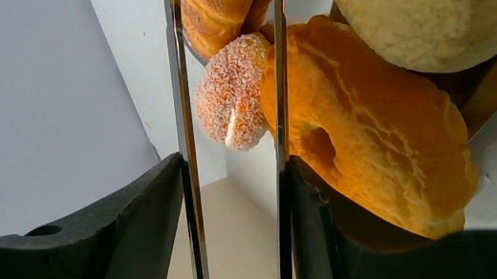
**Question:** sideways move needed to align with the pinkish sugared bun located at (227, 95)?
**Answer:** Left by 0.010 metres.

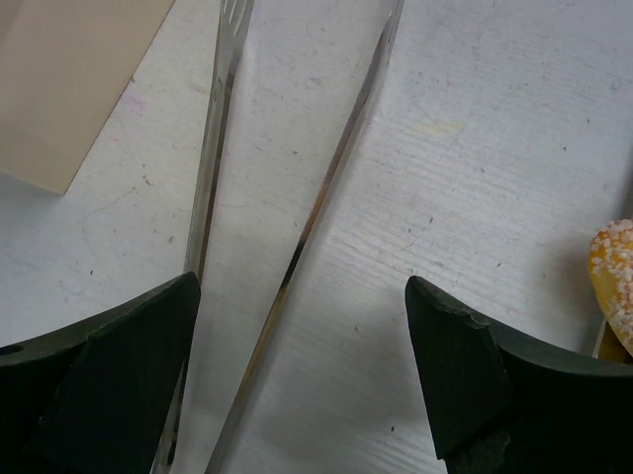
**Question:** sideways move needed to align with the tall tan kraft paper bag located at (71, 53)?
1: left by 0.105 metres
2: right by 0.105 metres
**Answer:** 1: left by 0.105 metres

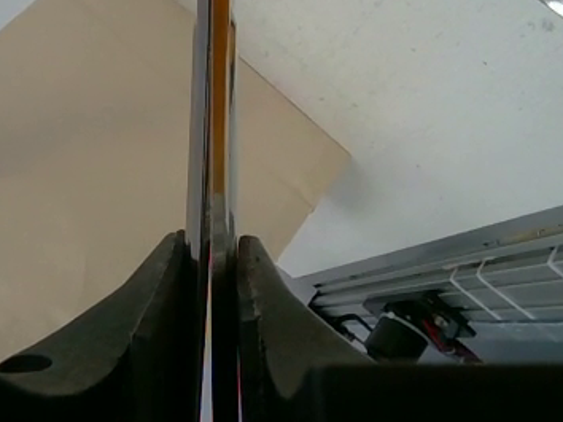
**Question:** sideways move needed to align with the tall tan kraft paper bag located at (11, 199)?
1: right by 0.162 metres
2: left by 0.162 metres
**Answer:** 2: left by 0.162 metres

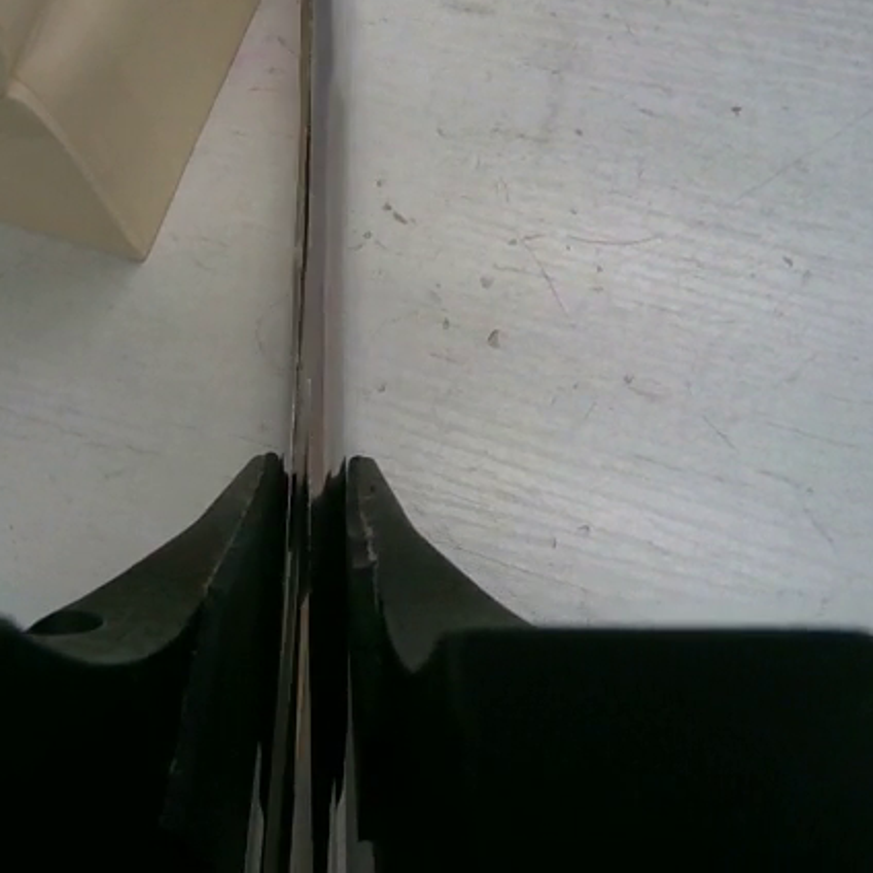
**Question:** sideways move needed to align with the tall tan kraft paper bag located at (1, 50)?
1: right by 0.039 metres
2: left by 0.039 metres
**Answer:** 2: left by 0.039 metres

